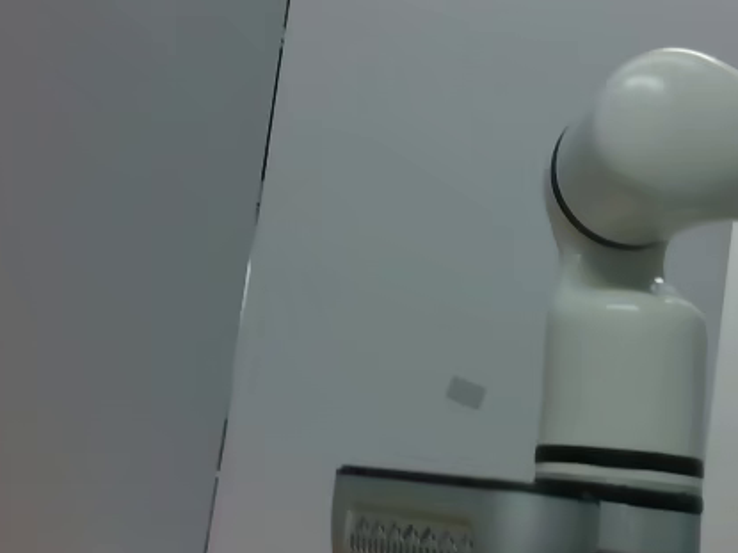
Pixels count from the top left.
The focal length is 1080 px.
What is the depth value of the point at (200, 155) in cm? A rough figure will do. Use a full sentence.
The point at (200, 155) appears at a camera distance of 85 cm.

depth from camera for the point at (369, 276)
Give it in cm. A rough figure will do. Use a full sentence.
The distance from the camera to the point at (369, 276) comes out to 93 cm.

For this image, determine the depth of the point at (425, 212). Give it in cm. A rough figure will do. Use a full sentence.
The point at (425, 212) has a depth from the camera of 94 cm.

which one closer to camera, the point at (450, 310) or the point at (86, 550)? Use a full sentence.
In the comparison between the point at (450, 310) and the point at (86, 550), the closer to the camera is the point at (86, 550).

